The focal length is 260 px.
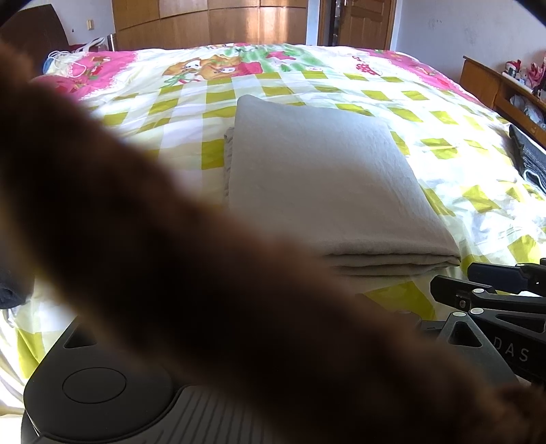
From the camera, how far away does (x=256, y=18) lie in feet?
5.027

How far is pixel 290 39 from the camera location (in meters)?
1.730

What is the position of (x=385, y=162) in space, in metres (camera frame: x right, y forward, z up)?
(0.116, 0.242, 0.078)

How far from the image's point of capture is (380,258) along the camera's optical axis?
6.63 inches

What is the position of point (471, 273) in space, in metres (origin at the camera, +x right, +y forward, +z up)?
(0.154, 0.156, -0.029)

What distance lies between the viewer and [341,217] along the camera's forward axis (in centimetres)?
17.7

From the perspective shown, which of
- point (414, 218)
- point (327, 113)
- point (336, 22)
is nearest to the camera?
point (414, 218)

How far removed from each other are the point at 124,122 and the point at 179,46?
1923 mm

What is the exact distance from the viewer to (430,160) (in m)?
0.301

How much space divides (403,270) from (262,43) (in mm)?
2267

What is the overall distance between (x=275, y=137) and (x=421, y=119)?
34.1 centimetres

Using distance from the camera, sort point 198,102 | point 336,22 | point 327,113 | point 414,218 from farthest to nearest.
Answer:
1. point 336,22
2. point 198,102
3. point 327,113
4. point 414,218

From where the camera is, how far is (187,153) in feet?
0.887

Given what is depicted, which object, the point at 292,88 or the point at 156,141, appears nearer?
the point at 156,141

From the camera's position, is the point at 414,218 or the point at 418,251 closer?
the point at 418,251

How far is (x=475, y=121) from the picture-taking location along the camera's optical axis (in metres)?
0.427

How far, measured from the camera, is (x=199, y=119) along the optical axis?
320mm

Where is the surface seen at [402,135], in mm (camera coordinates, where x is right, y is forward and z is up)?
(194, 333, 155)

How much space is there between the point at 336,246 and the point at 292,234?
0.097 ft

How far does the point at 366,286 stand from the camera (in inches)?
6.94

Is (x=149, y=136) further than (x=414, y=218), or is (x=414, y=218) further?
(x=149, y=136)

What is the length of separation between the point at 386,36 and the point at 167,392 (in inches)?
132.59

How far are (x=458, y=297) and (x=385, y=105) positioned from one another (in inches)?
16.83
